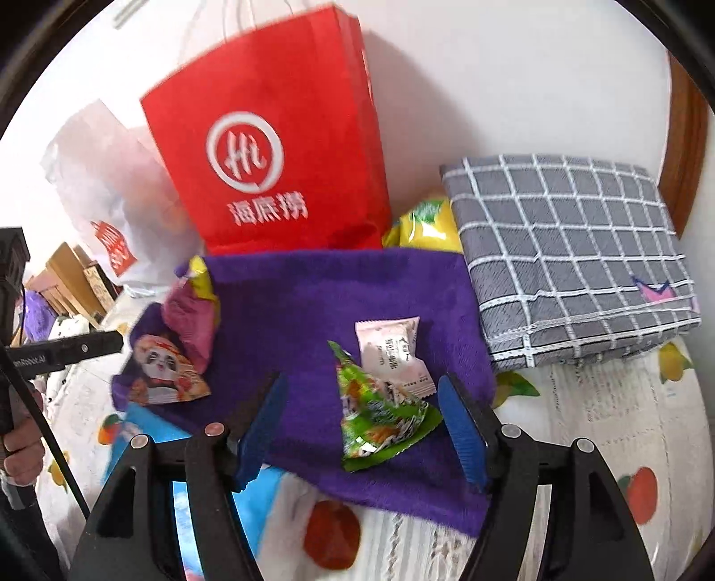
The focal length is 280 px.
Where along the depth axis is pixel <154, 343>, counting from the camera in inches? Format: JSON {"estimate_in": 8.0}
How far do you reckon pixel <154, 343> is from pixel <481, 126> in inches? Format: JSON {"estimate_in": 16.5}
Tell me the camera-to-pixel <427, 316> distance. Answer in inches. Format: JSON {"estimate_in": 8.9}
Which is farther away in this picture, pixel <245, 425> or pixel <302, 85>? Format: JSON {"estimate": "pixel <302, 85>"}
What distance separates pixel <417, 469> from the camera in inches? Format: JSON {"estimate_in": 5.8}
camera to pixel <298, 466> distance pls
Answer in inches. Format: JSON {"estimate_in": 5.5}
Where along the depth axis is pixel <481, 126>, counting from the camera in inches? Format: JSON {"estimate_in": 9.9}
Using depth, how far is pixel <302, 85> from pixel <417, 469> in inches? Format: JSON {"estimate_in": 11.3}
